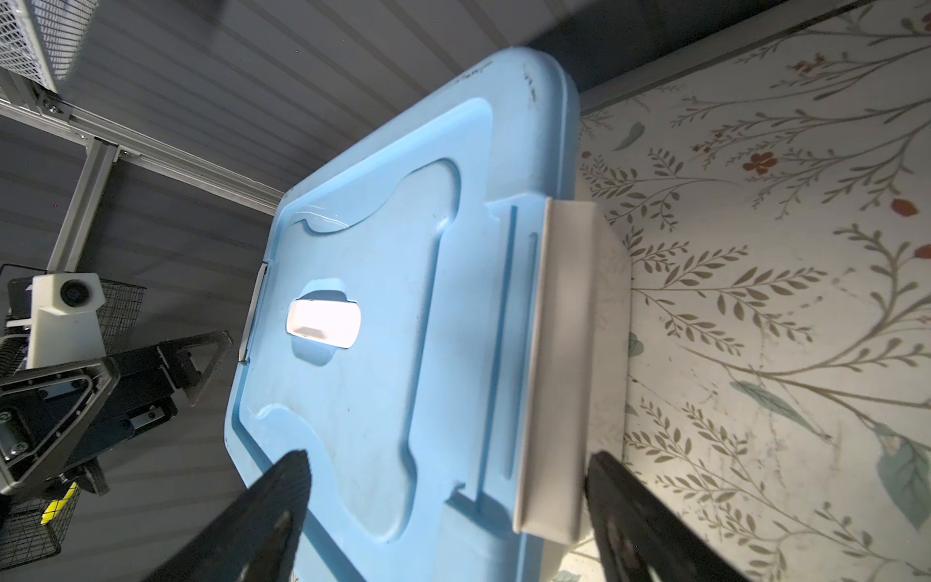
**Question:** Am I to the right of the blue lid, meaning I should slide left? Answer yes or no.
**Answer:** Yes.

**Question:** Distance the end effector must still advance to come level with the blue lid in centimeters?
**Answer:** 9.4

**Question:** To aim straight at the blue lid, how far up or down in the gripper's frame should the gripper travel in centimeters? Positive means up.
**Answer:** 3.6

